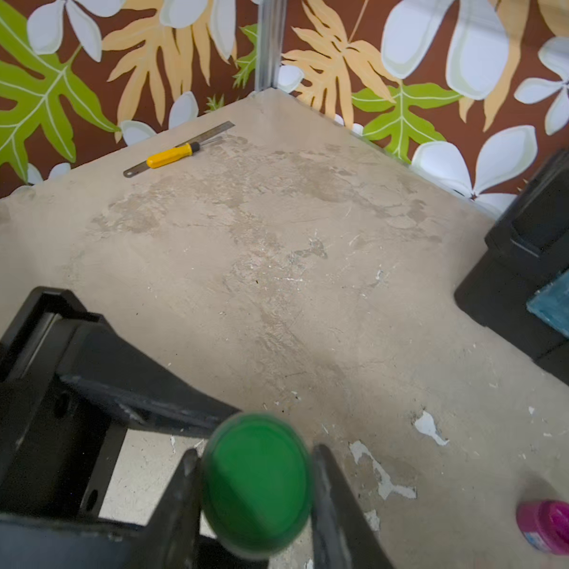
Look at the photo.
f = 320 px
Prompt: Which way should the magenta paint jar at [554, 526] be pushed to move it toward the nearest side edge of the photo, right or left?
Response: Right

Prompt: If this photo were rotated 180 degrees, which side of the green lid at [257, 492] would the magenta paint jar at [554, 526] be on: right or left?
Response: Left

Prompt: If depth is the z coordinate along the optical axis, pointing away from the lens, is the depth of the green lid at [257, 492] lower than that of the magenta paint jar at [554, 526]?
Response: Yes

